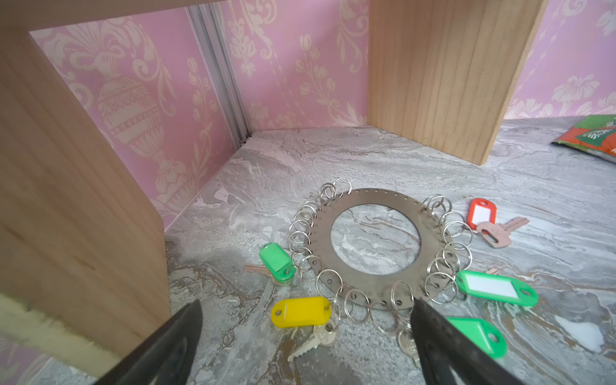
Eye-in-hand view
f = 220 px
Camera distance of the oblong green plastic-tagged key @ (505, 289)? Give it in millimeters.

Approx. 160 mm.

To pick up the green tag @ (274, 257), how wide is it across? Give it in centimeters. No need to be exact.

Approx. 2 cm.

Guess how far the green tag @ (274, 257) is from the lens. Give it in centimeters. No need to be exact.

Approx. 21 cm.

